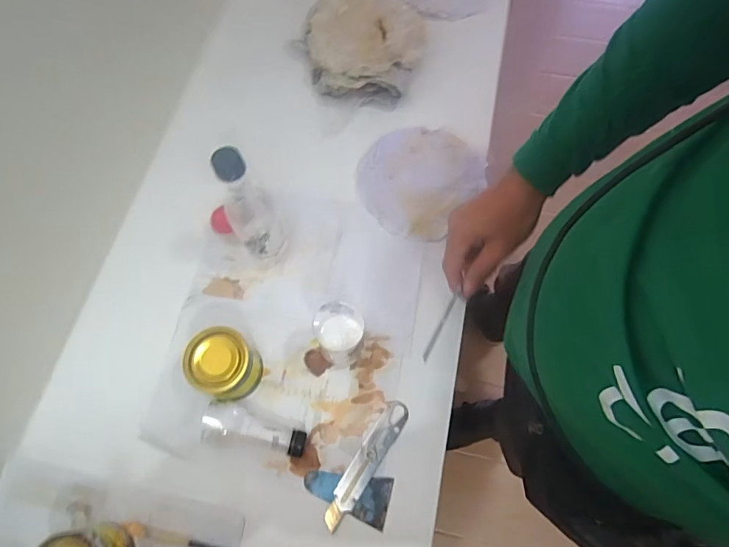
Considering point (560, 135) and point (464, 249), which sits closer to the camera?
point (560, 135)

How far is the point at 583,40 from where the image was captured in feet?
6.261

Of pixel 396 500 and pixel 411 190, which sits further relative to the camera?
pixel 411 190

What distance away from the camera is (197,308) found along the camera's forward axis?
23.65 inches

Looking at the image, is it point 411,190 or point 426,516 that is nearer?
point 426,516

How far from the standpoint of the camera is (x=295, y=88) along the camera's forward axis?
73.1 centimetres

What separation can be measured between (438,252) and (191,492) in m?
0.423

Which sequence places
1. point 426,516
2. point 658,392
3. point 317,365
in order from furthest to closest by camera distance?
point 317,365 → point 426,516 → point 658,392

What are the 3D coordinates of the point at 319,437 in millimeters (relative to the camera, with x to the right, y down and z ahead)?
(-54, 195, 542)

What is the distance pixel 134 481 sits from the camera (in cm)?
51.7

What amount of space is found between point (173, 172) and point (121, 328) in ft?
0.770

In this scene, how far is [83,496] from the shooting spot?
0.514 meters

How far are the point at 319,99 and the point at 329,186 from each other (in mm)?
156

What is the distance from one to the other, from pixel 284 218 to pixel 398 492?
377 mm

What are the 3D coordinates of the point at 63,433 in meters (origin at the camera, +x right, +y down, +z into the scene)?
(-0.367, 0.194, 0.543)

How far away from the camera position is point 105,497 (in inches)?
20.16

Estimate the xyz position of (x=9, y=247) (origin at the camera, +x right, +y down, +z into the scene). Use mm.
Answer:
(-436, -32, 545)

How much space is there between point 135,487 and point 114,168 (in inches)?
16.37

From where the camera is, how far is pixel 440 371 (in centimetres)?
56.3

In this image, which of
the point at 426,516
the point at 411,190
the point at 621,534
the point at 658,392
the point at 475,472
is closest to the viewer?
the point at 658,392

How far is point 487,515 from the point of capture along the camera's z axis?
119.7cm

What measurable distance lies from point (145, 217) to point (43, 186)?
12.5 cm

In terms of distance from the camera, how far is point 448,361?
1.853 feet
